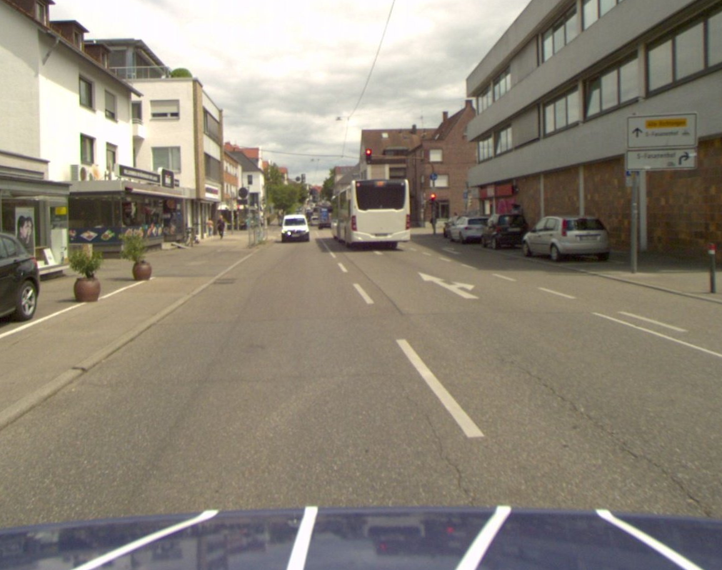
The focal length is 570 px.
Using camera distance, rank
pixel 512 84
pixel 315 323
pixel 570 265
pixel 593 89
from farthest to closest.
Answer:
pixel 512 84
pixel 593 89
pixel 570 265
pixel 315 323

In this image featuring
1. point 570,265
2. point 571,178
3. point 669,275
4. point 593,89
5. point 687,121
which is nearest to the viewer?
point 687,121

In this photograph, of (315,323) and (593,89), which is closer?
(315,323)

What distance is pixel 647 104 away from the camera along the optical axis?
17.9 meters

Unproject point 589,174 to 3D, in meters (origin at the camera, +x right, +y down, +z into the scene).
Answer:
(9.36, -4.70, 24.20)

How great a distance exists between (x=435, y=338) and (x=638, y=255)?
605 inches

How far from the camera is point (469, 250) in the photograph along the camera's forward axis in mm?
26527

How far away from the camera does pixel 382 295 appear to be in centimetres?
1205

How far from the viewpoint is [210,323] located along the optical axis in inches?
370

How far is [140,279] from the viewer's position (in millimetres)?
14003

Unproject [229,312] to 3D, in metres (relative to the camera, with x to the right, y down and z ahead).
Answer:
(-2.46, 0.48, 10.38)

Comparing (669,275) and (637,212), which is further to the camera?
(637,212)

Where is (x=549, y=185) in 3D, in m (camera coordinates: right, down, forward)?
(9.30, -5.06, 29.17)

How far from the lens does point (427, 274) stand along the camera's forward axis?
16.1m

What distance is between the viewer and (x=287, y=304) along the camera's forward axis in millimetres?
11134

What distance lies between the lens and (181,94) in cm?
3584

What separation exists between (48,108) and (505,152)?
2691cm

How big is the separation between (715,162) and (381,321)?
39.4 ft

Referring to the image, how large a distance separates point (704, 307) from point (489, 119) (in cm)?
3037

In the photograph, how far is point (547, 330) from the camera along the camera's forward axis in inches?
332

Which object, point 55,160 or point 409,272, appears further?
point 55,160

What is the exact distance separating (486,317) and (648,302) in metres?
3.96

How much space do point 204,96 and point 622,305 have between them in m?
33.8
